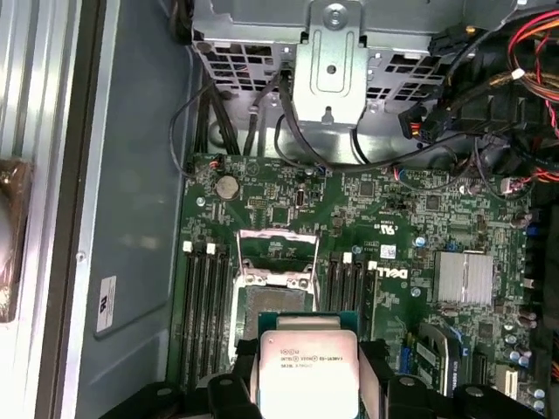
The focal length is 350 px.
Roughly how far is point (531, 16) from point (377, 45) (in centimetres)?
8.9

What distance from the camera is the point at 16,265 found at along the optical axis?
0.335 m

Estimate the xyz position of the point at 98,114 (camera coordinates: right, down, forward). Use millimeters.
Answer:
(-87, -47, 164)

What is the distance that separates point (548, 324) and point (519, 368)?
0.049m

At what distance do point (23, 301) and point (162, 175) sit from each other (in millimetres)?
213

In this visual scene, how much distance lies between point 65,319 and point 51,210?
22.7 centimetres

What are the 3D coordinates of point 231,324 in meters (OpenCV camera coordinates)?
(-0.042, 0.097, 0.302)

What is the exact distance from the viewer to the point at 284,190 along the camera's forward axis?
0.308m

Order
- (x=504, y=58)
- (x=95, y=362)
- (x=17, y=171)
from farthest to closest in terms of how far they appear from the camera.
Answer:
(x=17, y=171) > (x=504, y=58) > (x=95, y=362)

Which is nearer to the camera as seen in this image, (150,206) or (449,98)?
(449,98)

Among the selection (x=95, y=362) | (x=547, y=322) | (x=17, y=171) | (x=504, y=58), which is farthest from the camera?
(x=17, y=171)

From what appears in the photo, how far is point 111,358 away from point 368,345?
0.160m

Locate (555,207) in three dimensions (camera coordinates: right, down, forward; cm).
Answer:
(22.1, -0.5, 27.3)

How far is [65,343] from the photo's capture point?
0.159 metres

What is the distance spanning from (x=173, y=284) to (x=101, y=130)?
174mm

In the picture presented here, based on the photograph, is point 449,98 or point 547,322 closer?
point 449,98

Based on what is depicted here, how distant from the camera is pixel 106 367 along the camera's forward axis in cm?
20.7

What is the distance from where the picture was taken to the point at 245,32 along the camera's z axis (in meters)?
0.235

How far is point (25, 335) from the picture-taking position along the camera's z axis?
33.6cm

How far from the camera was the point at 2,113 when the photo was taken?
0.346m

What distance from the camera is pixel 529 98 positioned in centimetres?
22.7

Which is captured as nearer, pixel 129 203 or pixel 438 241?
pixel 129 203

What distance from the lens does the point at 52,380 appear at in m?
0.157
